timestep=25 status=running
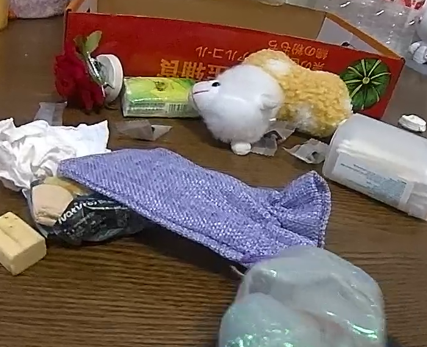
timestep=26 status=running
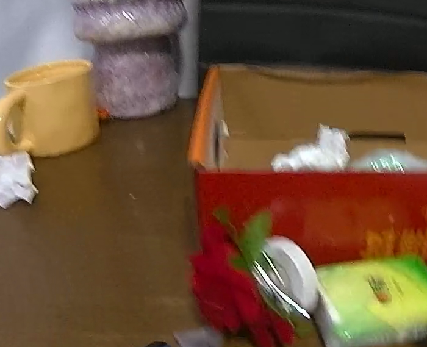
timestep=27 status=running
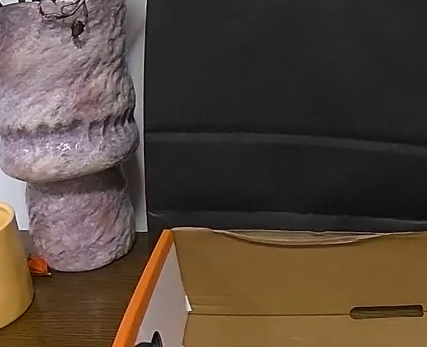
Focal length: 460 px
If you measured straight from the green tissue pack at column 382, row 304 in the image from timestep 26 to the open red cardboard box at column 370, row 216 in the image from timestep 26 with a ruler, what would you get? 4.7 centimetres.
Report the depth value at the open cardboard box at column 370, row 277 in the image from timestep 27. 30.7 centimetres.
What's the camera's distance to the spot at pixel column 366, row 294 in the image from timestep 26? 20.2 centimetres.
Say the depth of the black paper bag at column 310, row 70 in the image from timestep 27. 32.3 centimetres.
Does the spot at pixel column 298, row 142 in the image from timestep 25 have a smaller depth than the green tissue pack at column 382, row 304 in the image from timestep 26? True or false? False.
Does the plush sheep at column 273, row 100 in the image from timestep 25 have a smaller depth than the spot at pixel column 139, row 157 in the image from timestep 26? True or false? True.
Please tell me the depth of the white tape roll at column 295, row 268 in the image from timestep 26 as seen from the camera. 19.9 centimetres.
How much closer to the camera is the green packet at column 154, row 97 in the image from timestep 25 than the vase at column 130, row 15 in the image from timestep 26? 10.6 centimetres.
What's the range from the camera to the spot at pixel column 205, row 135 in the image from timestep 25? 35.1 centimetres.
